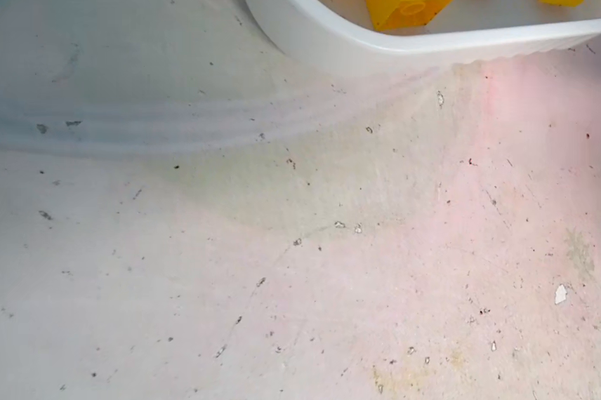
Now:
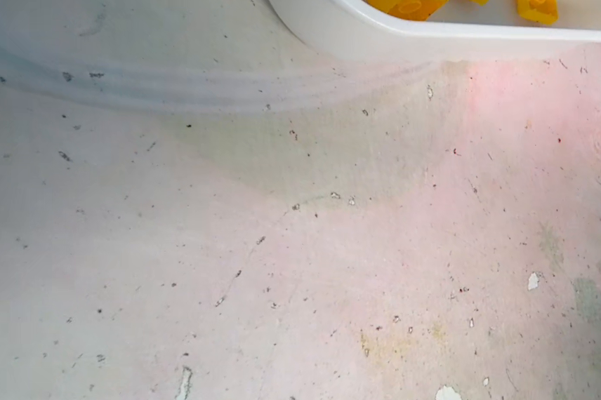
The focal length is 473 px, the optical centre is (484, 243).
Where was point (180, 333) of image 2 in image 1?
[180, 389]
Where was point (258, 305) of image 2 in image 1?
[262, 351]
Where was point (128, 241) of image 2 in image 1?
[119, 298]
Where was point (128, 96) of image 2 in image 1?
[109, 142]
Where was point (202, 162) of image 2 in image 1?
[193, 205]
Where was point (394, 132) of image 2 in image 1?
[401, 148]
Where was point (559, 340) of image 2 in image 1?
[590, 354]
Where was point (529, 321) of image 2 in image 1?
[557, 337]
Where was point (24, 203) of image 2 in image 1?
[7, 269]
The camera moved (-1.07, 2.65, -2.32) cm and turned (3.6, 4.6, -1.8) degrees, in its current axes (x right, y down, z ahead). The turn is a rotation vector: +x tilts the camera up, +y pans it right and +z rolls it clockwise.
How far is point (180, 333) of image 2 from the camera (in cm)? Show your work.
Match in image 1: (180, 389)
Lens distortion: small, but non-square pixels can throw off triangulation
Estimated depth ≈ 19.8 cm
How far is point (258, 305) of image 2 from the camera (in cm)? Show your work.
Match in image 1: (262, 351)
Lens distortion: small, but non-square pixels can throw off triangulation
Estimated depth ≈ 21.9 cm
